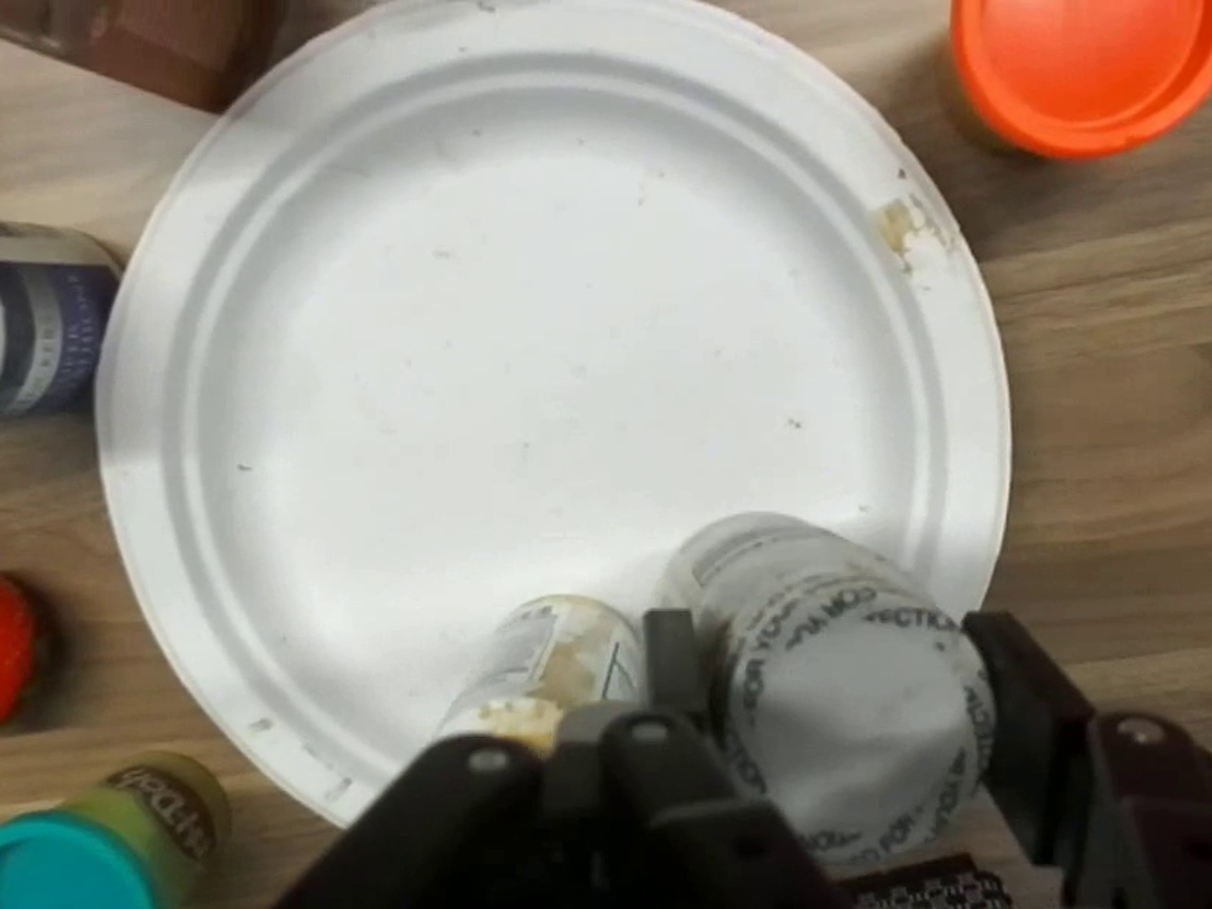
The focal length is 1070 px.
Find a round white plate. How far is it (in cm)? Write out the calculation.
Location: (575, 323)
Edges: (106, 499), (954, 216)
Size in pixels = √((954 - 106)² + (499 - 216)²) = 894 px
True size ≈ 21.4 cm
Distance from the camera = focal length · true size / size in pixels = 1070 · 21.4 / 894 = 25.6 cm
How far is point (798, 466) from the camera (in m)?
0.27
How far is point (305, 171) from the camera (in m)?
0.25
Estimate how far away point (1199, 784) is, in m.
0.11
